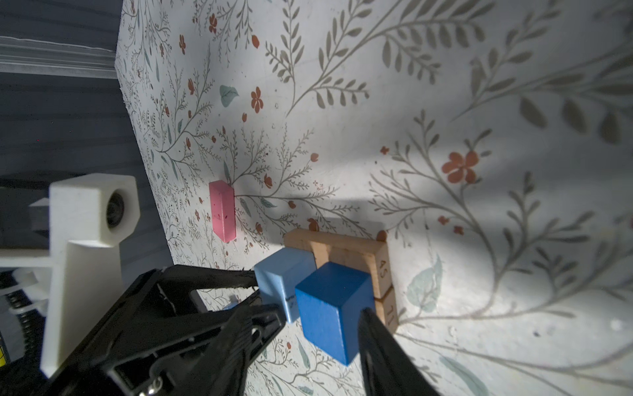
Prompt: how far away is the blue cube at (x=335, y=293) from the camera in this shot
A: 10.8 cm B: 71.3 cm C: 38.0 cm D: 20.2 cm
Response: A

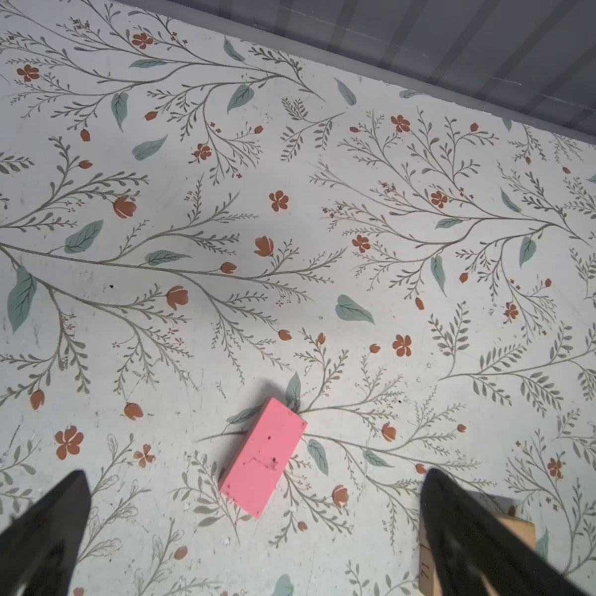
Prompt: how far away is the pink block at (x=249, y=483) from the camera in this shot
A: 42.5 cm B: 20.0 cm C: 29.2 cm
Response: B

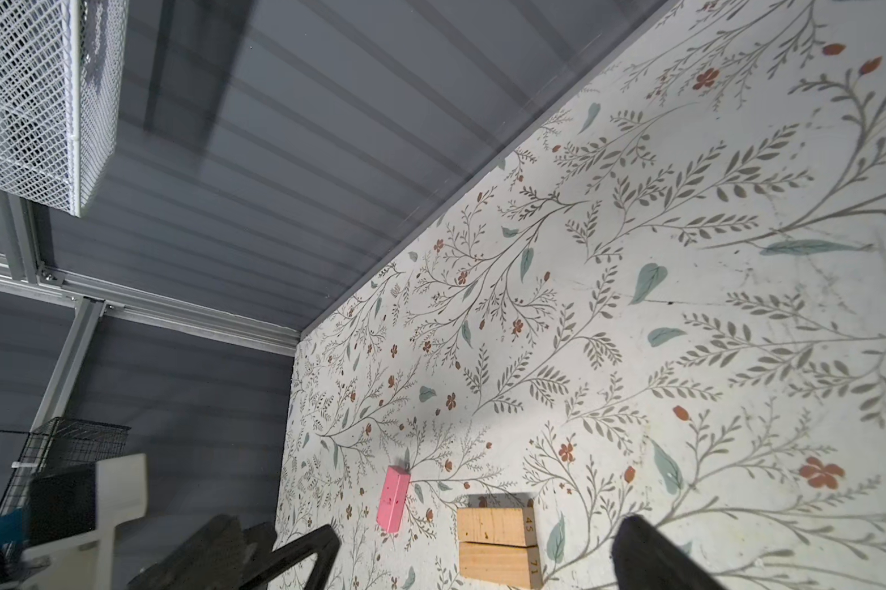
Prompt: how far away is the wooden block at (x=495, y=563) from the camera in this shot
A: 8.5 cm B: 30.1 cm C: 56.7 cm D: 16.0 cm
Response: B

